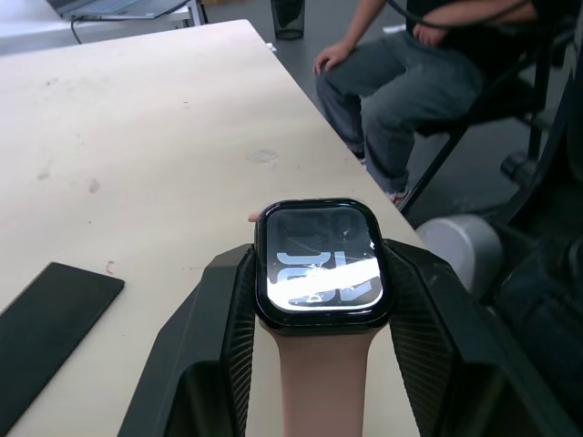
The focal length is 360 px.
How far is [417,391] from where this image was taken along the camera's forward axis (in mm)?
75

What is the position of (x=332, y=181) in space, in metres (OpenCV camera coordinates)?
(0.032, -0.027, 0.281)

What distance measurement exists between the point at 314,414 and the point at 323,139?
0.26 m

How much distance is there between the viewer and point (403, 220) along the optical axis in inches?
9.56

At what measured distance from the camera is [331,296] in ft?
0.28

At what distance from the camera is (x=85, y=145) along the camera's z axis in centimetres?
34.8

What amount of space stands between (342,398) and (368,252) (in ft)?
0.13

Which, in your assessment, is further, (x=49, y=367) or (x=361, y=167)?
(x=361, y=167)

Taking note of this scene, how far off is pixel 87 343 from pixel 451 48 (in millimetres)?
1015

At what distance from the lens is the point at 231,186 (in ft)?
0.95

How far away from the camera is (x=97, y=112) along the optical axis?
0.40 meters

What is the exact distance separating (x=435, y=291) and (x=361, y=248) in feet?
0.09

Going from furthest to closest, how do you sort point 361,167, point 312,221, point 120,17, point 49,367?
point 120,17 > point 361,167 > point 49,367 > point 312,221

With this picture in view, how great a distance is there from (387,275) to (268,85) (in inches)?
14.90

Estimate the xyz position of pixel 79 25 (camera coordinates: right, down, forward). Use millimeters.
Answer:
(-476, -427, 799)

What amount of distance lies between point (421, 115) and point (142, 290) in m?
0.90

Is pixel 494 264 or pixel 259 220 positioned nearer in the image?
pixel 259 220

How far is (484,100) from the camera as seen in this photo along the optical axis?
0.91 m

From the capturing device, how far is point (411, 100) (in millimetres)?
939

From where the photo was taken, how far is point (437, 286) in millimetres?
72

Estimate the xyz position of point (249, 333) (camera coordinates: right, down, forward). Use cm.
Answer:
(-1.0, 2.7, 8.2)

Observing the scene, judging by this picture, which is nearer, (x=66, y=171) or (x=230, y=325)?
(x=230, y=325)

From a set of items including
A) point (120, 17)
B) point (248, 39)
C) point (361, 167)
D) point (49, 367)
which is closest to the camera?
point (49, 367)
